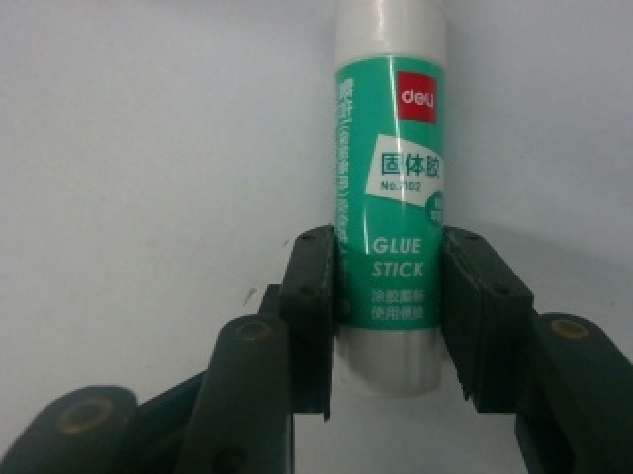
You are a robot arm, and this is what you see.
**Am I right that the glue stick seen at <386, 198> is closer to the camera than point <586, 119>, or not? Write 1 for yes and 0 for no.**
1

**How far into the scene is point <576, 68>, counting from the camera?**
The distance from the camera to point <576, 68> is 9.9 centimetres.

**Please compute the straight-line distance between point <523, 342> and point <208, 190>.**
The straight-line distance between point <523, 342> and point <208, 190> is 9.4 centimetres.

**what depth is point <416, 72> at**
Point <416, 72> sits 7.5 centimetres from the camera.

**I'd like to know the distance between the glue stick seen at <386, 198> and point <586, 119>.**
The distance separating the glue stick seen at <386, 198> and point <586, 119> is roughly 6.1 centimetres.

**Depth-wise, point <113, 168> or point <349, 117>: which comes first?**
When point <113, 168> and point <349, 117> are compared by distance to the camera, the closer is point <349, 117>.

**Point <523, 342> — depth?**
The distance between the camera and point <523, 342> comes out to 6.7 centimetres.

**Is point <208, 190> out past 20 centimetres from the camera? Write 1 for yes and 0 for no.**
0

